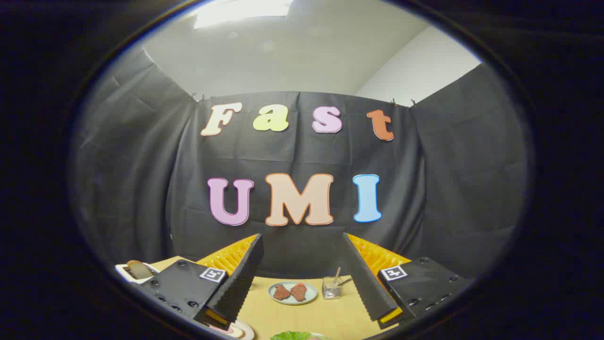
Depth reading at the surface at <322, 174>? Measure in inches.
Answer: 32
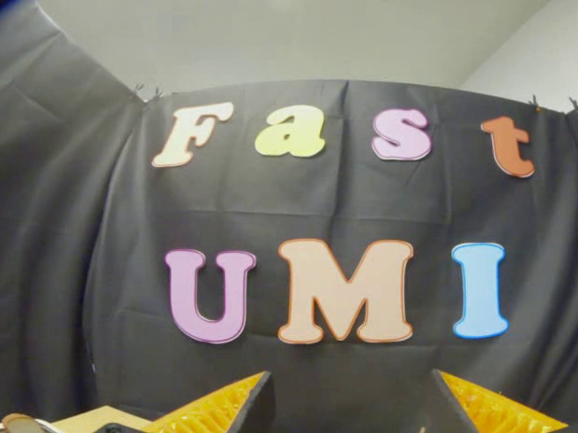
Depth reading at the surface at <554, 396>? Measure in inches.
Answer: 19
